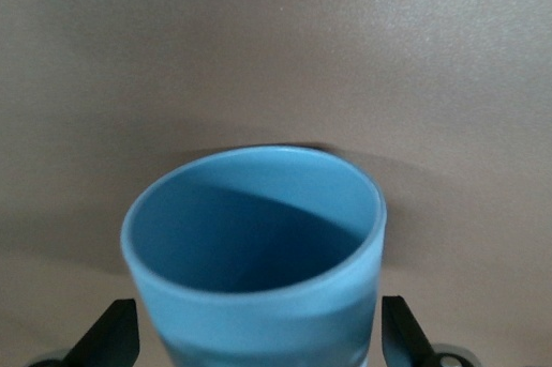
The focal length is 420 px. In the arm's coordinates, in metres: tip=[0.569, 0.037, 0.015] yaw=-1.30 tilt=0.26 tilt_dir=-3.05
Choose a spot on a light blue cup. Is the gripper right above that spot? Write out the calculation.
Light blue cup: pixel (253, 245)
Going straight down, the gripper lands at: (263, 282)
Error right in the picture ≈ -0.003 m
Error up in the picture ≈ 0.019 m
Picture right, in the arm's axes = (cos(yaw), sin(yaw)) = (cos(-1.30), sin(-1.30)) = (0.267, -0.964)
Picture up, in the arm's axes = (-sin(yaw), cos(yaw)) = (0.964, 0.267)
Move = error right × picture right + error up × picture up = -0.003 × (0.267, -0.964) + 0.019 × (0.964, 0.267) = (0.018, 0.008) m
New position = tip + move = (0.569, 0.037) + (0.018, 0.008) = (0.587, 0.045) m
Length of the move = √(0.018² + 0.008²) = 0.01970 m
Lined up (within 0.02 m)? 0.01970 < 0.02, so yes
